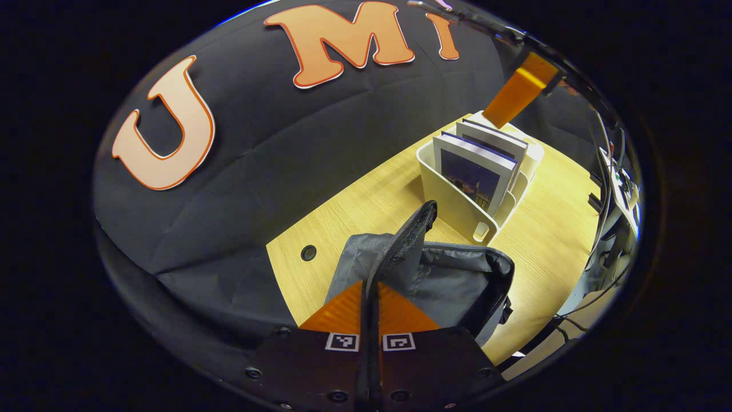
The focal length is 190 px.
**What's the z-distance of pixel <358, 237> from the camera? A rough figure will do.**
Approx. 477 millimetres.

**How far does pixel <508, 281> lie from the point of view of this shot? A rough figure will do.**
Approx. 260 millimetres.

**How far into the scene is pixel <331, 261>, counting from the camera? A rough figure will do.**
Approx. 493 millimetres.

